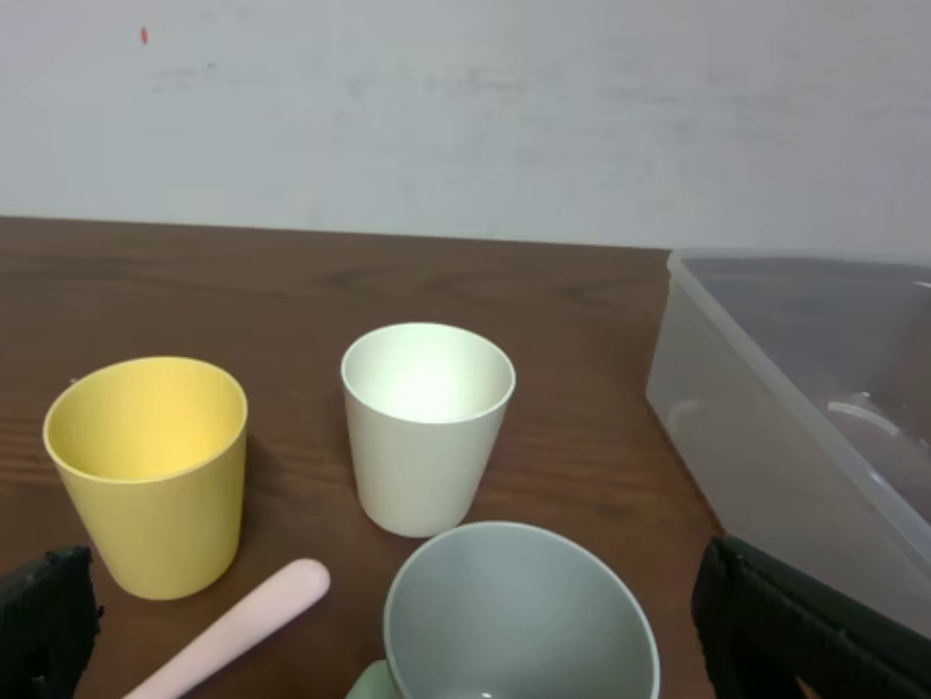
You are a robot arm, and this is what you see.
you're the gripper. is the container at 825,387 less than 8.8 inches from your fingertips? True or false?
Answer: false
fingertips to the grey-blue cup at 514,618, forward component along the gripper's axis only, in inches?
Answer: 3 inches
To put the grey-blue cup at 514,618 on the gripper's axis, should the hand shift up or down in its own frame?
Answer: down
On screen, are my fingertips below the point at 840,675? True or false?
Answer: false
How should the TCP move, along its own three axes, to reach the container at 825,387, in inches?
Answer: 12 inches to the right; 5 inches down; 11 inches forward
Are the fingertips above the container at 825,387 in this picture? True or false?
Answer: false
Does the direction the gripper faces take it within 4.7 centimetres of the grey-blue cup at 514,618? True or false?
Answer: false
